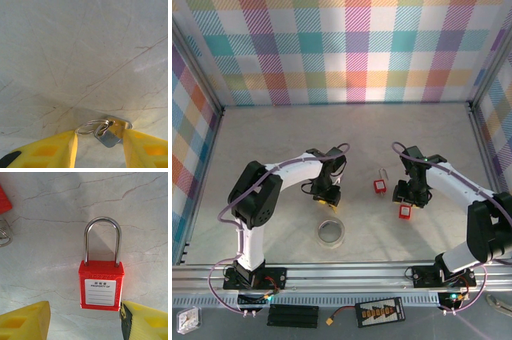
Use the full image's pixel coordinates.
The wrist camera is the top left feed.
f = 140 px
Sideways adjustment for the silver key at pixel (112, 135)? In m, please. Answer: right: 0.009
